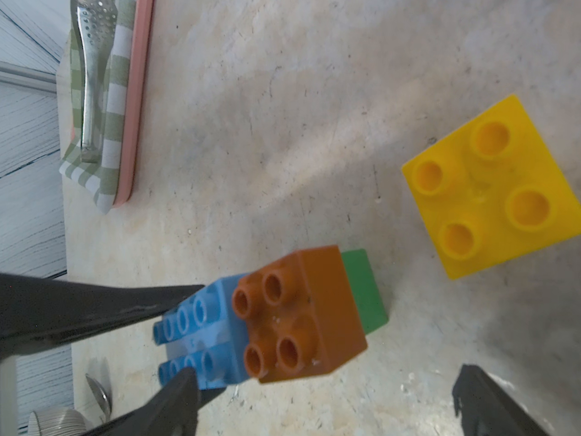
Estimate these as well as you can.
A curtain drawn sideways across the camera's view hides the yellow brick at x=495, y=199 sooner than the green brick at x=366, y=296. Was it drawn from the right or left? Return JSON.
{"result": "right"}

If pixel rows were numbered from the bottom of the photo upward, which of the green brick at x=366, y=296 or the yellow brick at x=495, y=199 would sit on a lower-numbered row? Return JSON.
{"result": "the green brick"}

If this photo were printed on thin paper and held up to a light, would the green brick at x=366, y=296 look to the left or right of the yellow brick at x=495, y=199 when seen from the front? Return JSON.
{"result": "left"}

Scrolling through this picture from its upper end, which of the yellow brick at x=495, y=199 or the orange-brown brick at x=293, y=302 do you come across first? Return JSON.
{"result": "the yellow brick"}

